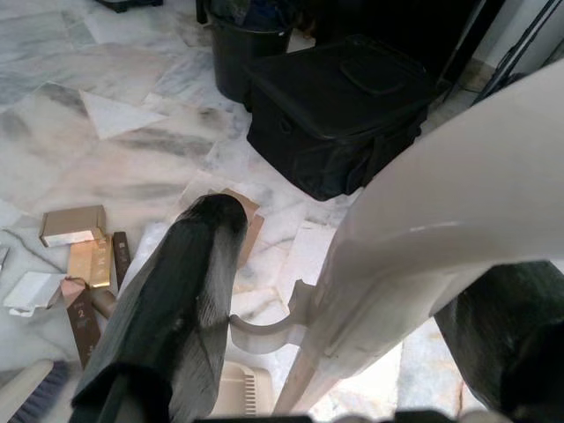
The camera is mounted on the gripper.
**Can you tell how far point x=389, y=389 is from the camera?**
approx. 0.714 m

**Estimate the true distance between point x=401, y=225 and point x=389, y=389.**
approx. 0.766 m

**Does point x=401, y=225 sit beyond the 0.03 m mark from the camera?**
yes

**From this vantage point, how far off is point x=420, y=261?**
approx. 0.069 m

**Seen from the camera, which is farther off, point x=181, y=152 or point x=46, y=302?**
point x=181, y=152

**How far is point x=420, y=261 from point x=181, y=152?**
approx. 1.005 m

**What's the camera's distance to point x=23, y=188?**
approx. 0.864 m

